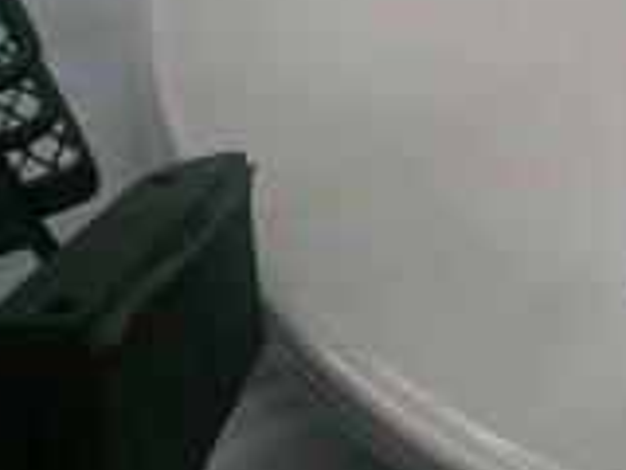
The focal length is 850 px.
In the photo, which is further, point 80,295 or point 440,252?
point 440,252

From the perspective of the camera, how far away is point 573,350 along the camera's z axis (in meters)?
0.118

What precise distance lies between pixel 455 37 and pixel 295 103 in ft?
0.141

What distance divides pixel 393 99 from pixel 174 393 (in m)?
0.086

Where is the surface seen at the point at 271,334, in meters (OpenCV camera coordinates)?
(-0.004, 0.012, 0.108)

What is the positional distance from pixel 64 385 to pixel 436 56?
0.360 ft

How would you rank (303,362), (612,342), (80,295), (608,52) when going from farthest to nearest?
(608,52) → (612,342) → (303,362) → (80,295)

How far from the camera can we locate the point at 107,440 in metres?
0.072

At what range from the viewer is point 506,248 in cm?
13.3

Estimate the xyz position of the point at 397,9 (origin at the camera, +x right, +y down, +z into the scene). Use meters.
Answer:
(0.017, -0.044, 0.166)

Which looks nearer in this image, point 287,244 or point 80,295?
point 80,295

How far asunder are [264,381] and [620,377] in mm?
52

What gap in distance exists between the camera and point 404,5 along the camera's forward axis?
167 mm

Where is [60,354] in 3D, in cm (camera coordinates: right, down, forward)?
(-1.9, 0.9, 7.1)

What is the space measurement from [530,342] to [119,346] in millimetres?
66

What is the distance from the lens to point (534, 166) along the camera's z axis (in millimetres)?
147

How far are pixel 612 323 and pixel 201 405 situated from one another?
6.6cm

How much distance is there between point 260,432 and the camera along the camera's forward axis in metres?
0.128

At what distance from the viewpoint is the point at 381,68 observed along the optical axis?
157 millimetres

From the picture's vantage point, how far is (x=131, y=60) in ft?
0.551

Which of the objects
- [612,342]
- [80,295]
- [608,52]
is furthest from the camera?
[608,52]

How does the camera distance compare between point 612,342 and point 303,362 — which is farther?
point 612,342

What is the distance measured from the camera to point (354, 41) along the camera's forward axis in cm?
15.9
